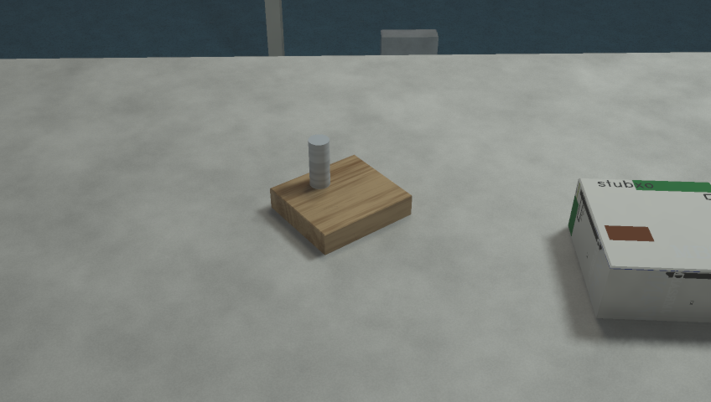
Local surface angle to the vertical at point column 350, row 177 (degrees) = 90
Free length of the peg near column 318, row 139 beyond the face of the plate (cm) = 3.1
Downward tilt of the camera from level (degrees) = 36
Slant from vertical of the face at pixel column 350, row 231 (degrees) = 0
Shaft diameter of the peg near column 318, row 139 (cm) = 1.3
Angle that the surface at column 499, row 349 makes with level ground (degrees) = 0
